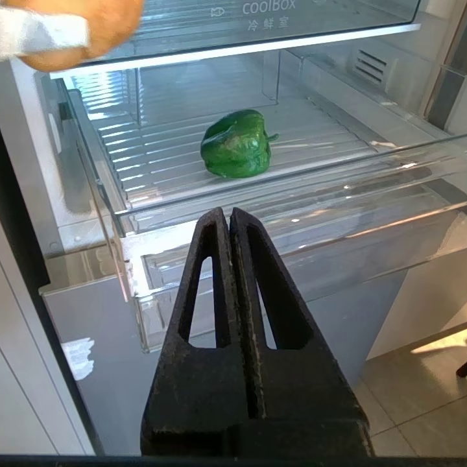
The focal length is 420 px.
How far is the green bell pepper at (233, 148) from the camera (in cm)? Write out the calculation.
Actual span ≈ 8.3 cm
Edges: (204, 161), (267, 134)
Apparent span = √((267 - 204)² + (161 - 134)²) = 69 px
Depth = focal length × actual span / apparent span = 420 × 8.3 / 69 = 50.5 cm
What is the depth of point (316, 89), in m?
0.720
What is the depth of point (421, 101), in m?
0.582
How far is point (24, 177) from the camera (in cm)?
46.9
